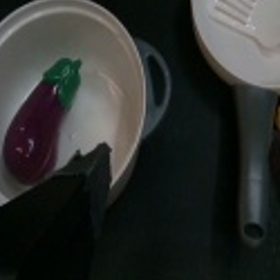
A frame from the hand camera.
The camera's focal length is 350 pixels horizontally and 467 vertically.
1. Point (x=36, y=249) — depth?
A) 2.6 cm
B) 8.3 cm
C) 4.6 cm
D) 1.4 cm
B)
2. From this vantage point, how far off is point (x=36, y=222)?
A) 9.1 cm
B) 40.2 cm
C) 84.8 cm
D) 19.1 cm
A)
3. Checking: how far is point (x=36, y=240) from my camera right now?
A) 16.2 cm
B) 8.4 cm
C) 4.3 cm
B)
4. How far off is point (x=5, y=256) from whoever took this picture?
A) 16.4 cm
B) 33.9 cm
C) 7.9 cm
C)
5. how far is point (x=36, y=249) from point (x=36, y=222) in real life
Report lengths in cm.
0.8 cm
